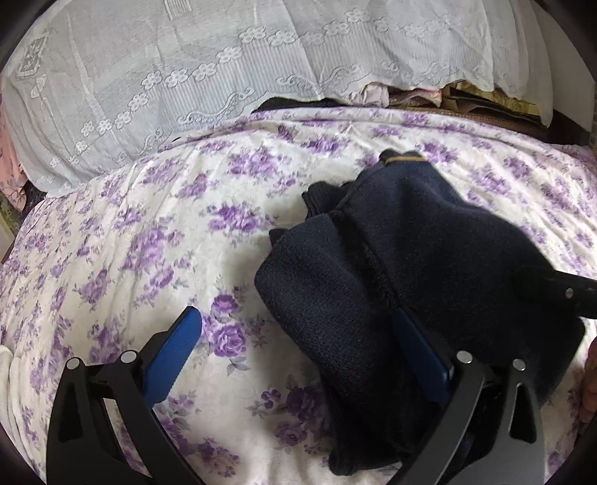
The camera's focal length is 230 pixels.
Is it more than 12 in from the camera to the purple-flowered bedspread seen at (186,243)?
no

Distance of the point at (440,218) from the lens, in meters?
about 0.118 m

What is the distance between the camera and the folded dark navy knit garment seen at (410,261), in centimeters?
about 11.6 cm

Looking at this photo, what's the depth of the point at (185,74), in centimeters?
about 33.1 cm

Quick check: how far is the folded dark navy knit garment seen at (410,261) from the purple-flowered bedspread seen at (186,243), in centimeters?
about 16.9 cm

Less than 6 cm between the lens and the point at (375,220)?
no

